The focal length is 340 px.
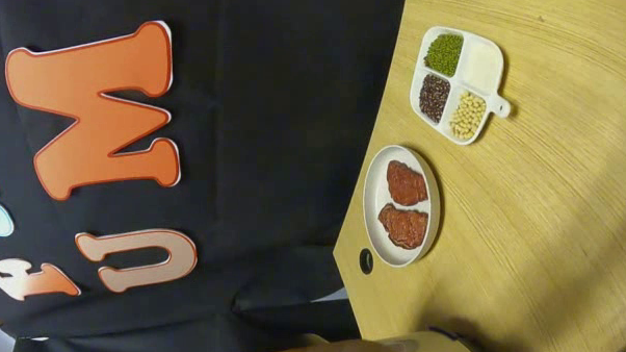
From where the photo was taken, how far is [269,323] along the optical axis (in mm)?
1087

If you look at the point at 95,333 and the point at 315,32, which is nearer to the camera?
the point at 315,32

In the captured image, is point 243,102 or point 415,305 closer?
point 415,305

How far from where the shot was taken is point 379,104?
0.728 m

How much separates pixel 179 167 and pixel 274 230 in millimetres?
339

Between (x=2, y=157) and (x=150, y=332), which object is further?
(x=150, y=332)

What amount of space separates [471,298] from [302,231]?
576mm

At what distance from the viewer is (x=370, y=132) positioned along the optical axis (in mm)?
771

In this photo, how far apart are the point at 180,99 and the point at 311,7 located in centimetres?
31.8

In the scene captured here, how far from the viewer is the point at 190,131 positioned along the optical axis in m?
0.642

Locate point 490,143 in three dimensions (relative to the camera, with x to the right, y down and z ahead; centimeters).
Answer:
(23.3, -6.1, 39.5)

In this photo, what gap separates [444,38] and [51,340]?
162.2 centimetres

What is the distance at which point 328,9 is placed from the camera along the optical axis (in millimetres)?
563

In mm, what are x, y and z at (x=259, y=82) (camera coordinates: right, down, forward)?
(-96, -209, 624)

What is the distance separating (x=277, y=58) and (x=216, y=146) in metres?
0.243

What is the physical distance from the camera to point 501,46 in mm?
345

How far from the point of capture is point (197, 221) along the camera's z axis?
2.602 feet

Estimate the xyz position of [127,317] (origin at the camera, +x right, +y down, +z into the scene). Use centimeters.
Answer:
(-65.1, 54.2, 94.0)

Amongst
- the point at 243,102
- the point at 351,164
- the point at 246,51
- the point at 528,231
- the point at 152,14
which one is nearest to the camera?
the point at 528,231

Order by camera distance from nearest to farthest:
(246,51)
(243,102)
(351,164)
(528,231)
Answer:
(528,231) → (246,51) → (243,102) → (351,164)

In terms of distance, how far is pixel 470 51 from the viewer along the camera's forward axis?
389mm

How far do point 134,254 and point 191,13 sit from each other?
0.708 meters

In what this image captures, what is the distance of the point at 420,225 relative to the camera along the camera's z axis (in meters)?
0.526
